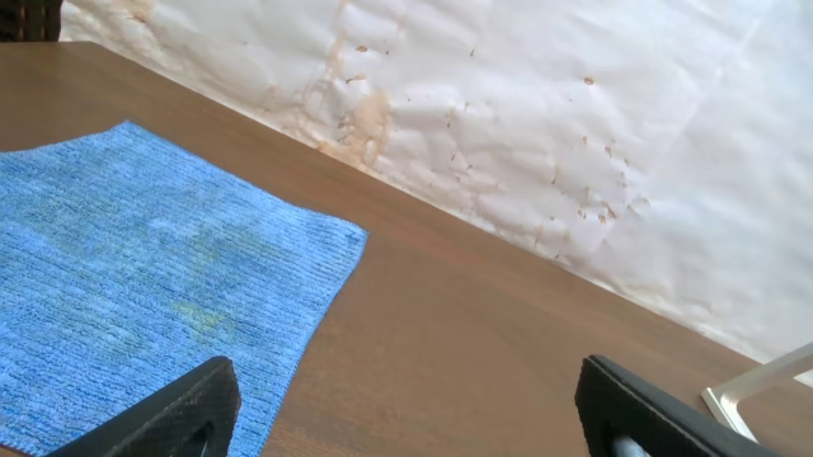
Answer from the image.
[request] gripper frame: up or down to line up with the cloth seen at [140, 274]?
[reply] Go down.
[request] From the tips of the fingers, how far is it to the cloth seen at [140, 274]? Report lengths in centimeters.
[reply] Around 27.8 cm to the cloth seen at [140, 274].
